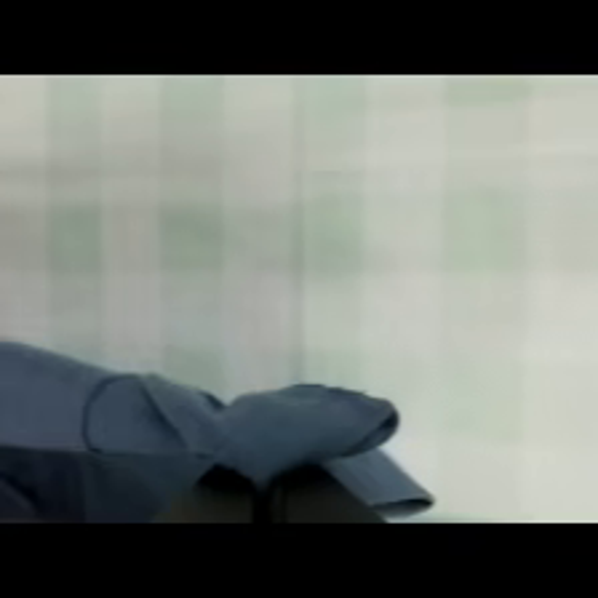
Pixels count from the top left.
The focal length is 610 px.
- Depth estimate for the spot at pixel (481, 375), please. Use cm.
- That's 31.4 cm.
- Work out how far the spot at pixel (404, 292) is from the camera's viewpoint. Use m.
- I'd say 0.326 m.
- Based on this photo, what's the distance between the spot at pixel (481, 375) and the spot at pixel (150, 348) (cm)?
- roughly 19.1 cm
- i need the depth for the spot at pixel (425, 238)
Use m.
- 0.322 m, roughly.
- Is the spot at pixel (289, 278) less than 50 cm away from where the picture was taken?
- yes
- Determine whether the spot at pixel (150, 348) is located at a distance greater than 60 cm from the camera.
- no
